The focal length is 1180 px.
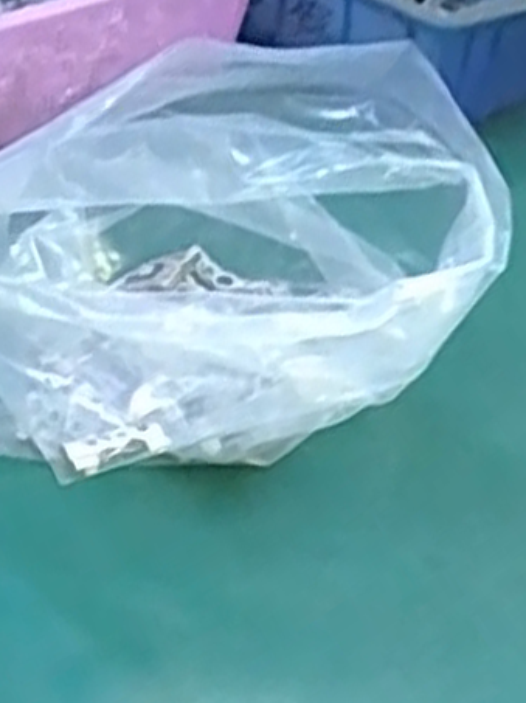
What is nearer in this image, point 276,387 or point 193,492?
point 276,387

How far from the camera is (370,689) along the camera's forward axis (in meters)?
0.350

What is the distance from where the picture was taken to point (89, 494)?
40.0 cm

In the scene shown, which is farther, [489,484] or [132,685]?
[489,484]

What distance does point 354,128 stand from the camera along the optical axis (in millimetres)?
385

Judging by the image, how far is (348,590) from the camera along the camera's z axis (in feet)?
1.246

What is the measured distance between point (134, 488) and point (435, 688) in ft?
0.400

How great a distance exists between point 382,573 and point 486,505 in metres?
0.052

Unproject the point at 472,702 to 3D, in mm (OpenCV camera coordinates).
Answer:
(61, 102, 346)

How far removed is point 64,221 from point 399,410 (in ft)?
0.479

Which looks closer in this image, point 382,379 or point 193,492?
point 382,379

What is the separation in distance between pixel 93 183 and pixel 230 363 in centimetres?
9.3

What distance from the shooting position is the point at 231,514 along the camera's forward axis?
15.88 inches

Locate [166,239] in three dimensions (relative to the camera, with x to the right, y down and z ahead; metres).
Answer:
(-0.040, -0.046, 0.485)

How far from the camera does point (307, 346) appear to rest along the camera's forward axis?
1.170 ft

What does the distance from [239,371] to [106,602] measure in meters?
0.085

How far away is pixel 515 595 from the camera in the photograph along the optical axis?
38.1cm

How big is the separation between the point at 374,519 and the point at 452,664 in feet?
0.207

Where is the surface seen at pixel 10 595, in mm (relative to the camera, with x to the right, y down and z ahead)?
(-80, 77, 368)

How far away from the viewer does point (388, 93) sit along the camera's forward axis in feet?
1.233

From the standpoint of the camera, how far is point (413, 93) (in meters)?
0.370
